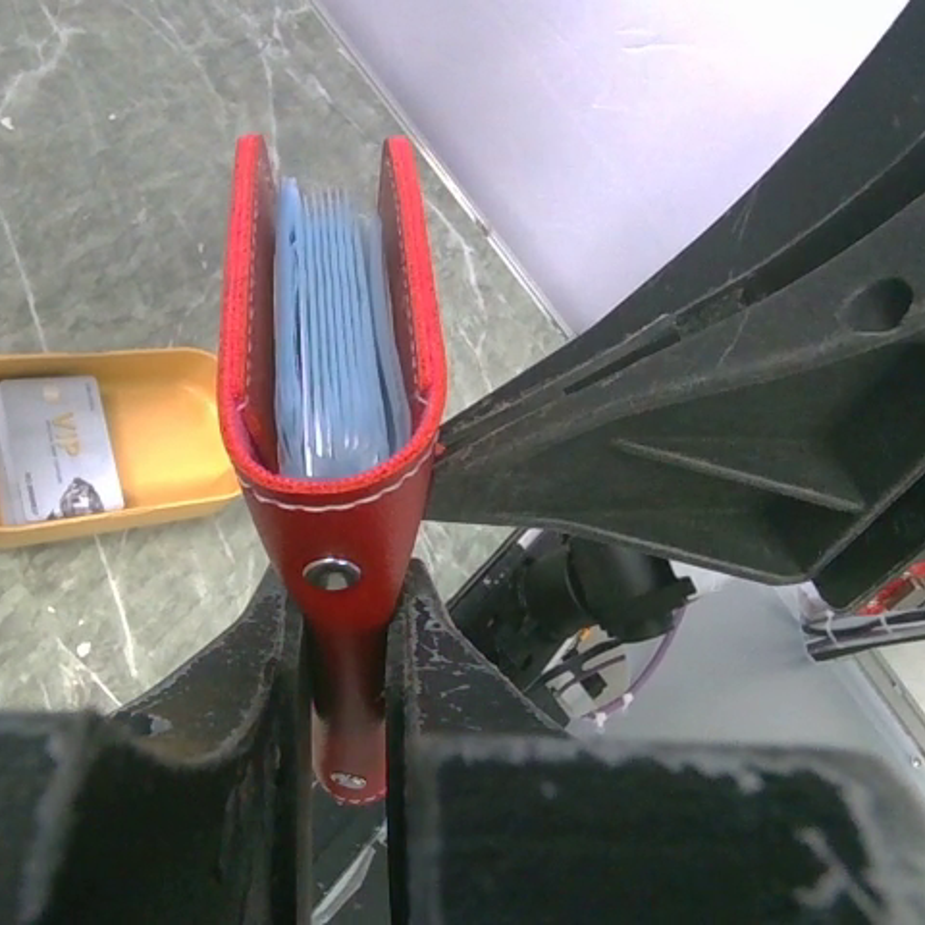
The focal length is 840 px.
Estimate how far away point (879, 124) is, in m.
0.13
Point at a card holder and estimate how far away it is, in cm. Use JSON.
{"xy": [340, 525], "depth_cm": 9.2}
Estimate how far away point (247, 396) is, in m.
0.10
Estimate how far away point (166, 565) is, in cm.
51.1
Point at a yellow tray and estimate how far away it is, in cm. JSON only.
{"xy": [157, 384], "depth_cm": 54.0}
